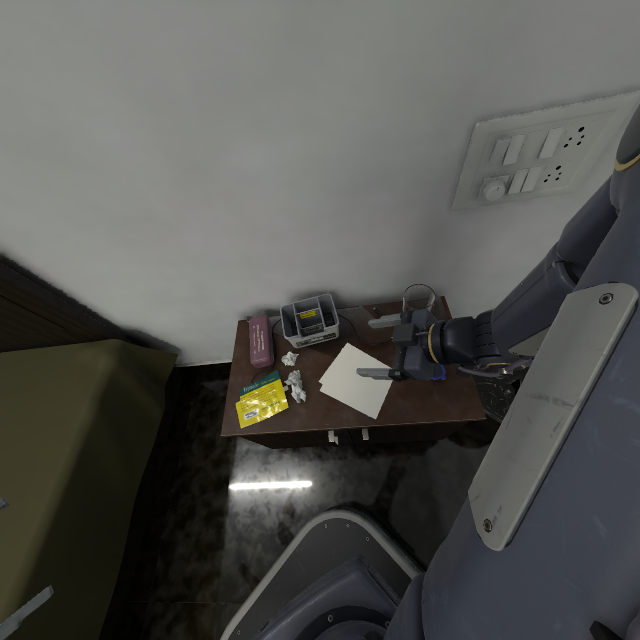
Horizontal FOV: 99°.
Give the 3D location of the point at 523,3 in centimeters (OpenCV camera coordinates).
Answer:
(23.6, -36.7, 31.4)

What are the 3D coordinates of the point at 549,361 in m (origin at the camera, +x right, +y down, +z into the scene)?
(0.091, 0.016, 0.107)

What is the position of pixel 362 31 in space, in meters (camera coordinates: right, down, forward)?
(0.052, -0.351, 0.330)

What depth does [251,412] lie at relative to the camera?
676 mm

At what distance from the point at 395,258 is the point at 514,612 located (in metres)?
0.63

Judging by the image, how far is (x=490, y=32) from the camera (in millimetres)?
334

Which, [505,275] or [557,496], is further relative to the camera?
[505,275]

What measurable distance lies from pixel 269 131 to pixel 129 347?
2.526 feet

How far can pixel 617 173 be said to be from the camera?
0.393ft

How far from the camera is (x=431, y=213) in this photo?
0.55m

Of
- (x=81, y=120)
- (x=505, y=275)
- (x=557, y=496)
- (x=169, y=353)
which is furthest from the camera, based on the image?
(x=169, y=353)

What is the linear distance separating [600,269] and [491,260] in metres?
0.67

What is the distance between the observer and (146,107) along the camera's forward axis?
1.271ft

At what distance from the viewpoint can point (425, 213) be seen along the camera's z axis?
553mm

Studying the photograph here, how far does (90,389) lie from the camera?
0.73 metres

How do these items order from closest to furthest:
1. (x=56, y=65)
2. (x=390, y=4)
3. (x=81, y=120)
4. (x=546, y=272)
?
(x=546, y=272) < (x=390, y=4) < (x=56, y=65) < (x=81, y=120)

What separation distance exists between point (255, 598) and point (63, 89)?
99.7cm

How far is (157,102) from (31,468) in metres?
0.85

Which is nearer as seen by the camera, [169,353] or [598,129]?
[598,129]

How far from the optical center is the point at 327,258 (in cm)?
65.3

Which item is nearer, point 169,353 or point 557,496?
point 557,496

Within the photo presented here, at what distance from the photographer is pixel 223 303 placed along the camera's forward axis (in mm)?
795

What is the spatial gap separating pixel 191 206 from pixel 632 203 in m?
0.58
